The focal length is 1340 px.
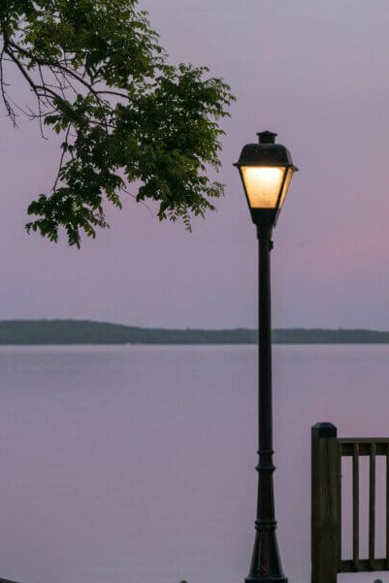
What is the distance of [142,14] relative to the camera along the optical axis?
11351 mm

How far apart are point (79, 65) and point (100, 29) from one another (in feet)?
1.20

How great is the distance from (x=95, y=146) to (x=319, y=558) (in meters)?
3.93

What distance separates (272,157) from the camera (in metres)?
11.8

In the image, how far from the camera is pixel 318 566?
11.2m

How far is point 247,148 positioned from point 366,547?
19.9 m

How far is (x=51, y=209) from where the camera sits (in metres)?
10.5

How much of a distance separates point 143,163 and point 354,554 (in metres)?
3.83

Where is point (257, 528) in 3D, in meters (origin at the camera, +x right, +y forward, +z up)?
(0.54, 11.38, -2.02)

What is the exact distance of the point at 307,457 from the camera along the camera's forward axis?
5127 centimetres

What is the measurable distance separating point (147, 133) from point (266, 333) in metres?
2.37

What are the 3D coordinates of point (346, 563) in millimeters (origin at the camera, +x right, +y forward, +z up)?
(1289, 11286, -2297)

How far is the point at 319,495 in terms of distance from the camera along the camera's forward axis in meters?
11.1

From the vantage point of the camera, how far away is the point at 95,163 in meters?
9.98

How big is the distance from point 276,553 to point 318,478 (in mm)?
911

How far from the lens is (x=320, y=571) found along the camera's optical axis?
36.6 feet

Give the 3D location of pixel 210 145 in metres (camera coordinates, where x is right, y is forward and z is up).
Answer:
(0.13, 11.00, 1.19)

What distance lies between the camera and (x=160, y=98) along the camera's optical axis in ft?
35.2
